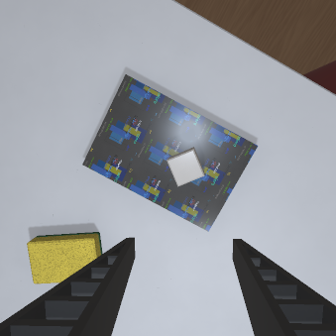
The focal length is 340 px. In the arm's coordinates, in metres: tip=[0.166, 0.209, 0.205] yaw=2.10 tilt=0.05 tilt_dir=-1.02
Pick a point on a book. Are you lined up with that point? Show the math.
Book: at (161, 135)
Going straight down, the gripper lands at: (194, 170)
Offset right in the image ≈ -0.041 m
Offset up in the image ≈ 0.038 m
Image right, in the arm's axes = (cos(yaw), sin(yaw)) = (cos(2.10), sin(2.10)) = (-0.505, 0.863)
Image up, in the arm's axes = (-sin(yaw), cos(yaw)) = (-0.863, -0.505)
Move = offset right × image right + offset up × image up = -0.041 × (-0.505, 0.863) + 0.038 × (-0.863, -0.505) = (-0.012, -0.055) m
New position = tip + move = (0.166, 0.209) + (-0.012, -0.055) = (0.154, 0.154) m
Distance to move = √((-0.012)² + (-0.055)²) = 0.056 m
Lined up (within 0.02 m)? 0.056 ≥ 0.02, so no
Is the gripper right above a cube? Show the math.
Cube: at (185, 167)
Going straight down, the gripper lands at: (194, 170)
Offset right in the image ≈ -0.010 m
Offset up in the image ≈ 0.003 m
Image right, in the arm's axes = (cos(yaw), sin(yaw)) = (cos(2.10), sin(2.10)) = (-0.505, 0.863)
Image up, in the arm's axes = (-sin(yaw), cos(yaw)) = (-0.863, -0.505)
Move = offset right × image right + offset up × image up = -0.010 × (-0.505, 0.863) + 0.003 × (-0.863, -0.505) = (0.002, -0.010) m
New position = tip + move = (0.166, 0.209) + (0.002, -0.010) = (0.168, 0.199) m
Distance to move = √(0.002² + (-0.010)²) = 0.010 m
Lined up (within 0.02 m)? 0.010 < 0.02, so yes
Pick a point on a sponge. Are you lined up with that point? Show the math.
Sponge: at (61, 255)
Going straight down, the gripper lands at: (194, 170)
Offset right in the image ≈ -0.168 m
Offset up in the image ≈ -0.115 m
Image right, in the arm's axes = (cos(yaw), sin(yaw)) = (cos(2.10), sin(2.10)) = (-0.505, 0.863)
Image up, in the arm's axes = (-sin(yaw), cos(yaw)) = (-0.863, -0.505)
Move = offset right × image right + offset up × image up = -0.168 × (-0.505, 0.863) + (-0.115) × (-0.863, -0.505) = (0.184, -0.087) m
New position = tip + move = (0.166, 0.209) + (0.184, -0.087) = (0.350, 0.122) m
Distance to move = √(0.184² + (-0.087)²) = 0.204 m
Lined up (within 0.02 m)? 0.204 ≥ 0.02, so no
